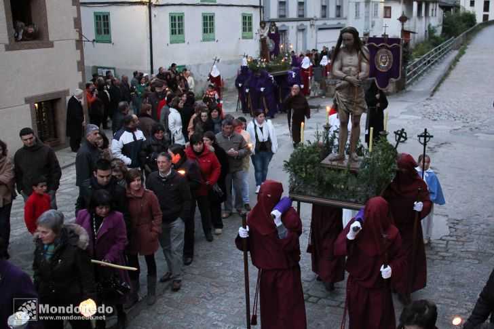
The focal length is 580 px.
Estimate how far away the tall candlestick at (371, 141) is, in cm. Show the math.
Opposite edges: (371, 127), (369, 155)
Actual size ≈ 35.7 cm
Apparent size = √((371 − 369)² + (155 − 127)²) = 28 px
Depth = focal length × actual size / apparent size = 580 × 35.7 / 28 = 739.5 cm
